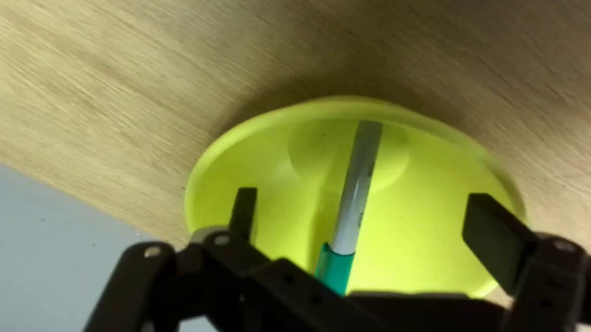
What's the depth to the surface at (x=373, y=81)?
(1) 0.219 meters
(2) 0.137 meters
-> (1) 0.219 meters
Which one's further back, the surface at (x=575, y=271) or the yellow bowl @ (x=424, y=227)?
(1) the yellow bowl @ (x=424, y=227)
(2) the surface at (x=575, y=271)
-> (1) the yellow bowl @ (x=424, y=227)
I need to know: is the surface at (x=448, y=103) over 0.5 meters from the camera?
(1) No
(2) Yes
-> (1) No
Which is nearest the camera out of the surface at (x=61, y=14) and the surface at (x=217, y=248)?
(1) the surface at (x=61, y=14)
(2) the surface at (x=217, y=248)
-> (2) the surface at (x=217, y=248)
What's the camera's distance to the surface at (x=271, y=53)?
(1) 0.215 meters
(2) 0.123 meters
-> (1) 0.215 meters
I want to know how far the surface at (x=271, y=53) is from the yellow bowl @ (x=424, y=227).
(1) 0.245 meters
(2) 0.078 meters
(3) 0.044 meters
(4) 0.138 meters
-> (4) 0.138 meters
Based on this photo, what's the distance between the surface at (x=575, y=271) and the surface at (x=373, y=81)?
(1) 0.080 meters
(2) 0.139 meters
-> (2) 0.139 meters
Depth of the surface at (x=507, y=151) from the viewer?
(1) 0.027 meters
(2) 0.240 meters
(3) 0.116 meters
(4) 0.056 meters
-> (2) 0.240 meters
